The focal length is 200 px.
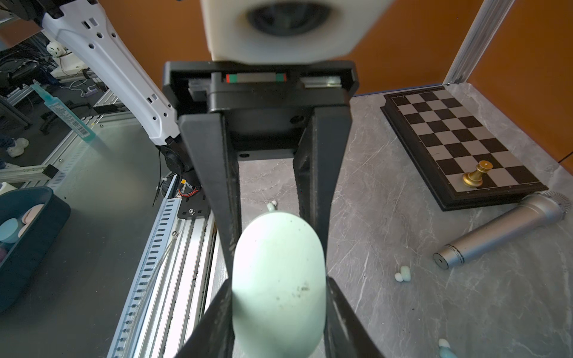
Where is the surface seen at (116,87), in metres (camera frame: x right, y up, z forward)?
(-0.249, 0.123, 0.307)

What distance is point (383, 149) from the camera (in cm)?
48.6

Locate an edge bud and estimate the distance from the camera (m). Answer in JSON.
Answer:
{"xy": [445, 345], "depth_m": 0.266}

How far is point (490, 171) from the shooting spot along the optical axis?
14.77 inches

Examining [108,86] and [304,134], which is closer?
[304,134]

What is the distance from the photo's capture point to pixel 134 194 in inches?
19.55

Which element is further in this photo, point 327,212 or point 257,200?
point 257,200

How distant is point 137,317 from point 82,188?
38.9 centimetres

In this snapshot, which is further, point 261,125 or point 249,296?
point 261,125

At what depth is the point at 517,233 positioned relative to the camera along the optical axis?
319mm

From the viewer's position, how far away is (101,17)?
0.278 m

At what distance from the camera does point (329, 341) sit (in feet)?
0.269

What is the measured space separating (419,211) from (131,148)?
0.760m

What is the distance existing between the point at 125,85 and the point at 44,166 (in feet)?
1.677

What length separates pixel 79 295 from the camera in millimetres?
369

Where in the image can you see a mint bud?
[272, 206]

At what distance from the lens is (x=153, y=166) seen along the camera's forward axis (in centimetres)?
54.5

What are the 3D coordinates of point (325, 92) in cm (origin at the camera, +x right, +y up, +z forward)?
(2.3, 3.8, 10.1)

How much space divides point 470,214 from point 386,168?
161mm
